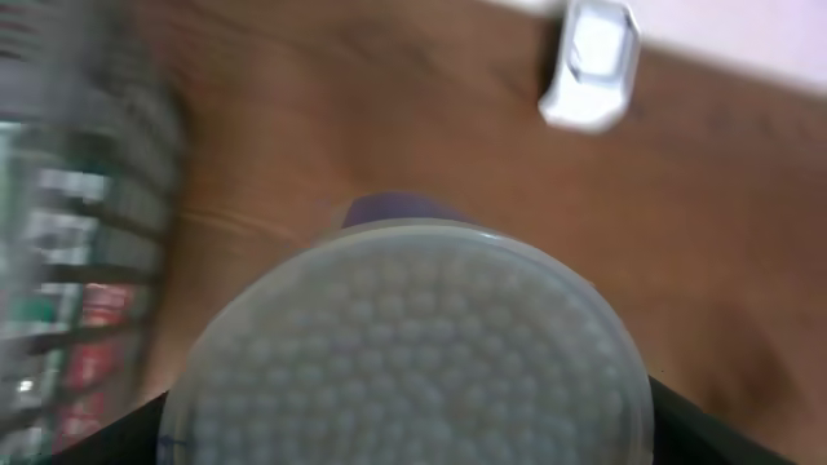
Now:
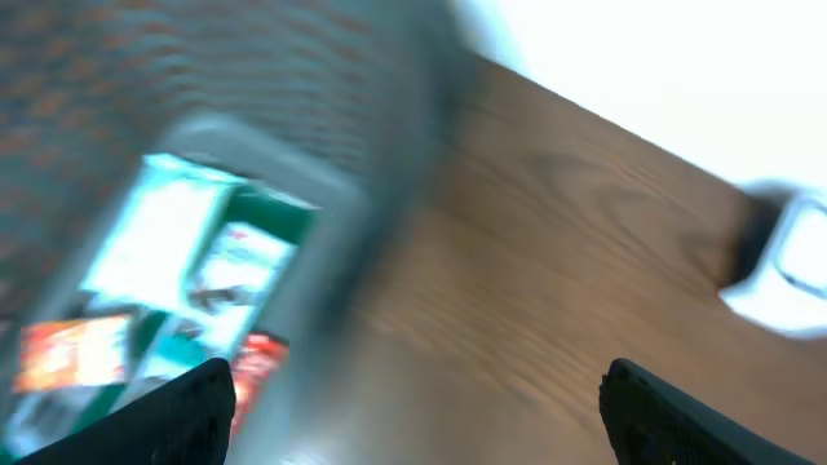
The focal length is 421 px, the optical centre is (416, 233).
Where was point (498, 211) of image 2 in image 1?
[318, 89]
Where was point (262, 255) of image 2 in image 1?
[77, 194]
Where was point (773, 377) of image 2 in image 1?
[593, 167]
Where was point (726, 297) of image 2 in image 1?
[542, 107]
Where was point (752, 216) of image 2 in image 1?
[553, 33]
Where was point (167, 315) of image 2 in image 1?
out of view
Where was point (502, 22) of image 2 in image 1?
out of view
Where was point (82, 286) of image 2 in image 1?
out of view
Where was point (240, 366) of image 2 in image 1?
[96, 304]
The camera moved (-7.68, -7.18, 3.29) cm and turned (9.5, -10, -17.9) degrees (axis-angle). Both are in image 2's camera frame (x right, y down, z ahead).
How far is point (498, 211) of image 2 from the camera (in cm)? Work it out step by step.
Match in image 1: (318, 89)
Lens distortion: small
With the camera's turn undone = (318, 89) rotated by (-9.5, 10, 17.9) degrees = (430, 154)
Shift in x = 430 - 498 = -68 px
Pixels from centre = 430 - 416 = 14 px
Depth = (focal length · move right - pixels from centre · move ahead) / shift = (421 · (-7.68) - 14 · 3.29) / (-68) = (-3233.28 - 46.06) / (-68) = -3279.34 / (-68) = 48.2 cm
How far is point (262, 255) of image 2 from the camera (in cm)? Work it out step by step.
Match in image 1: (77, 194)
Lens distortion: small
With the camera's turn undone = (77, 194) rotated by (-9.5, 10, 17.9) degrees = (202, 184)
Shift in y = 184 - 255 = -71 px
Pixels from centre = 184 - 233 = -49 px
Depth = (focal length · move down - pixels from centre · move ahead) / shift = (421 · (-7.18) - (-49) · 3.29) / (-71) = (-3022.78 - (-161.21)) / (-71) = -2861.57 / (-71) = 40.3 cm
